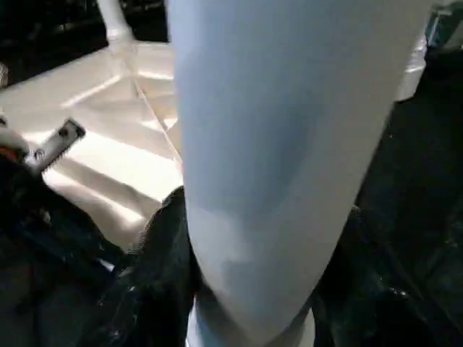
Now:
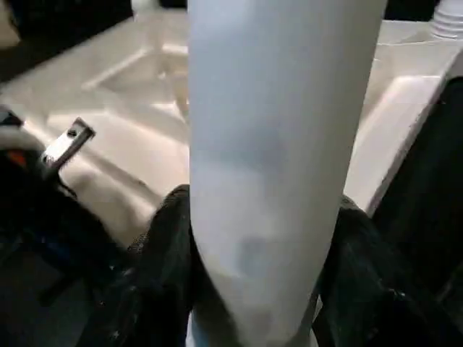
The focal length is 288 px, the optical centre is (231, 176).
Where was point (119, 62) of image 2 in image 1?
[95, 85]
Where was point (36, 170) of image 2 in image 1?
[25, 167]
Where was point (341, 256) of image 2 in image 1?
on the gripper
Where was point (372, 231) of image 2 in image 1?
on the gripper
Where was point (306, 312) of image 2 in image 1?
on the gripper
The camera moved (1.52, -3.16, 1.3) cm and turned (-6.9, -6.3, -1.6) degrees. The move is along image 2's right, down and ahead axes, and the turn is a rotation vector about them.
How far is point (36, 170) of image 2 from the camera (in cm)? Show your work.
In image 1: (25, 167)
Lens distortion: small
Corrected for the turn = (25, 167) rotated by (6.9, 6.3, 1.6) degrees = (68, 129)
Disparity in y = 129 − 170 = -41 px
Pixels from centre = 129 − 176 = -47 px
Depth = (focal length × move down − pixels from centre × move ahead) ÷ disparity = (288 × (-3.16) − (-47) × 1.3) ÷ (-41) = (-910.08 − (-61.1)) ÷ (-41) = -848.98 ÷ (-41) = 20.7 cm
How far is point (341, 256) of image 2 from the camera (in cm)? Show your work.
In image 1: it moves with the camera, so can't triangulate
Depth ≈ 6.7 cm
